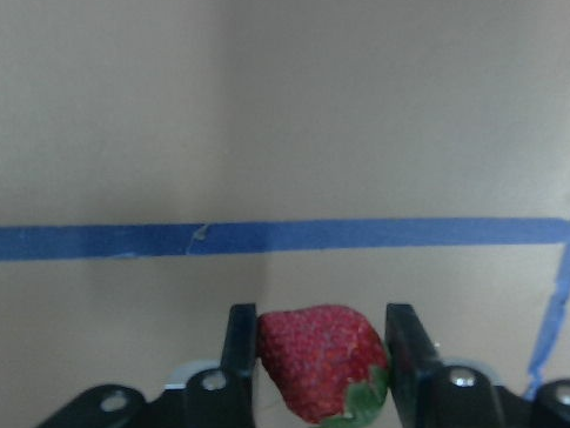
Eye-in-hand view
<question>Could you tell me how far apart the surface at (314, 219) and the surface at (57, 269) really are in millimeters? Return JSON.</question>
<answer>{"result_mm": 77}</answer>
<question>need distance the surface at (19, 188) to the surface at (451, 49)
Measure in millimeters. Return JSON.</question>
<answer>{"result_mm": 130}</answer>
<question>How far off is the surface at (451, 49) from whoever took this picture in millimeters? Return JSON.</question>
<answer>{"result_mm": 166}</answer>
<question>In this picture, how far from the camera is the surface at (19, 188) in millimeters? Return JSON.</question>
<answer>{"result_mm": 147}</answer>
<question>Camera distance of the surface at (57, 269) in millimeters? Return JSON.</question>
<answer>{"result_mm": 157}</answer>
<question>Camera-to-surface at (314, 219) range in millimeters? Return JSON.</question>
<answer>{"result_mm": 172}</answer>
